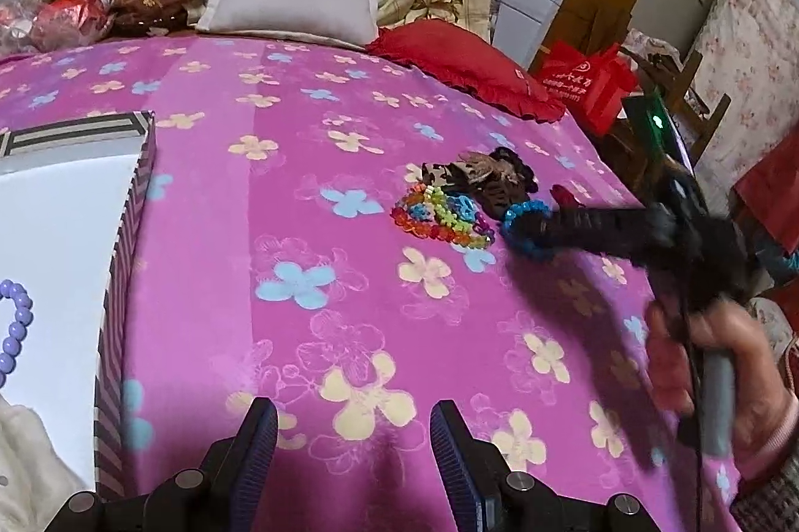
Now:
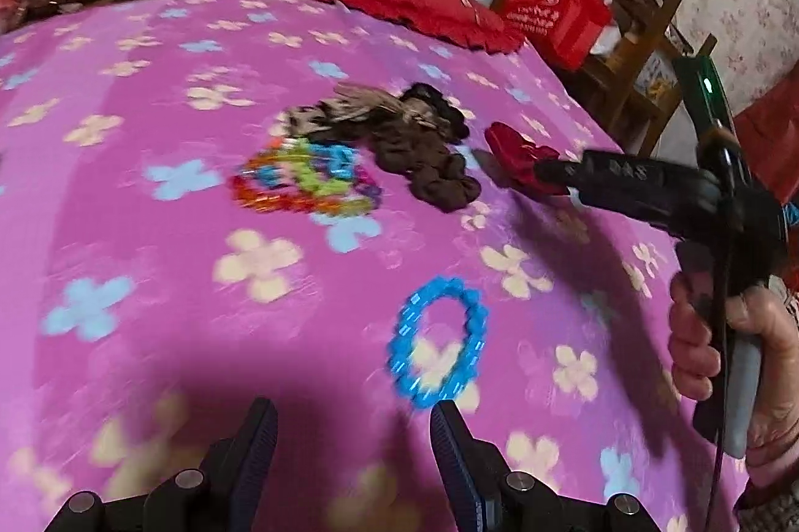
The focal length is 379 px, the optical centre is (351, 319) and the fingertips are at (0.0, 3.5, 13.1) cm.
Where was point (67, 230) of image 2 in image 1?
[257, 223]
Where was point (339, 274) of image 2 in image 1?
[476, 287]
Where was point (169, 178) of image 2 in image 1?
[340, 200]
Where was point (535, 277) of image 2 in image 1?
[593, 304]
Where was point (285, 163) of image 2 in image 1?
[429, 204]
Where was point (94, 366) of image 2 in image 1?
[315, 327]
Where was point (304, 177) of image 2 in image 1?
[444, 216]
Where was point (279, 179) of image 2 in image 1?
[427, 215]
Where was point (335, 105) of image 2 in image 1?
[464, 168]
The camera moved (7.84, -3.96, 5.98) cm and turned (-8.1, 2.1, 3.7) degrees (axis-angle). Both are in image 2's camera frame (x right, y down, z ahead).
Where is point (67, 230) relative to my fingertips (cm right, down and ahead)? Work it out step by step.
Match in image 1: (257, 223)
Lens distortion: too large to triangulate
Depth by eye: about 15.1 cm
Right of the camera: about -14.7 cm
Down from the camera: about -4.6 cm
Offset = (right, down, depth) - fingertips = (-14.7, -4.6, 15.1) - (0.0, 3.5, 13.1) = (-14.7, -8.1, 2.0) cm
If I closed now, would that point be between the fingertips? no
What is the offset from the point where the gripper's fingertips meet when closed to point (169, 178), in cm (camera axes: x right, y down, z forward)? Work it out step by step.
Match in image 1: (340, 200)
Lens distortion: too large to triangulate
Depth by eye: about 18.4 cm
Right of the camera: about -10.2 cm
Down from the camera: about -7.9 cm
Offset = (right, down, depth) - fingertips = (-10.2, -7.9, 18.4) - (0.0, 3.5, 13.1) = (-10.2, -11.4, 5.3) cm
If I closed now, would that point be between the fingertips? no
